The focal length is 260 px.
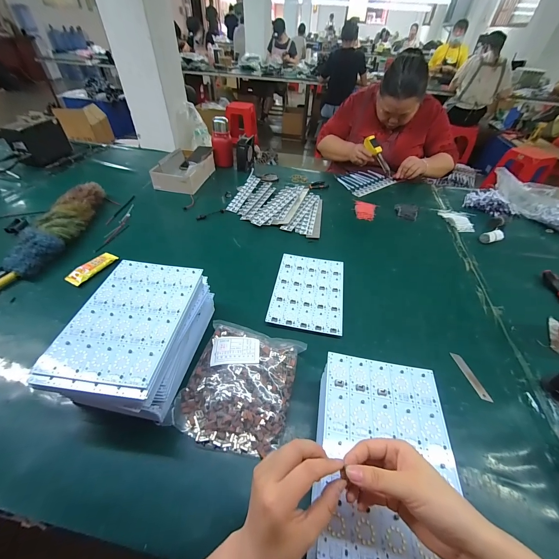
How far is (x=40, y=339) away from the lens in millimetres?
509

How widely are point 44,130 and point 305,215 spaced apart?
1060 mm

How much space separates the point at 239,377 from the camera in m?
0.440

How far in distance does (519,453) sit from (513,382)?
131 mm

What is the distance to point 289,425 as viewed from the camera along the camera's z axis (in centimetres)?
43.1

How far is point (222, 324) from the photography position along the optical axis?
0.528 meters

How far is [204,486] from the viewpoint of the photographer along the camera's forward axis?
37.0cm

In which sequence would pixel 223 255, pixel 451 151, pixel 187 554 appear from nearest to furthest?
pixel 187 554 → pixel 223 255 → pixel 451 151

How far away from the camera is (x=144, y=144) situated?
2282 millimetres

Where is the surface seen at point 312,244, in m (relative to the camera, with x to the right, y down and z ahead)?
(0.098, -0.104, 0.767)

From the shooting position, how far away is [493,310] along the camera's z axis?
24.30 inches

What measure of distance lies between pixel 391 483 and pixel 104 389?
0.356m

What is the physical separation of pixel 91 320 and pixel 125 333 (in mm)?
64

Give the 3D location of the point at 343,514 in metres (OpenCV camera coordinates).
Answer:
(0.071, 0.260, 0.289)

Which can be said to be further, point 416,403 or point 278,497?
point 416,403

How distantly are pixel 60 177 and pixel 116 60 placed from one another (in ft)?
4.932

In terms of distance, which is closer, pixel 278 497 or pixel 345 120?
pixel 278 497

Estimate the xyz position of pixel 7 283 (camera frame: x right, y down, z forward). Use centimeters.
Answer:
(-62.8, 0.9, 59.9)

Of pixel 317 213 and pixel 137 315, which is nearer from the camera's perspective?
pixel 137 315

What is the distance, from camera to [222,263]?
693 millimetres

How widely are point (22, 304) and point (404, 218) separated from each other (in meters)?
1.067

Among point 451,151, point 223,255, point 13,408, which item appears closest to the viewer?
point 13,408

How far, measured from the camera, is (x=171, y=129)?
85.60 inches
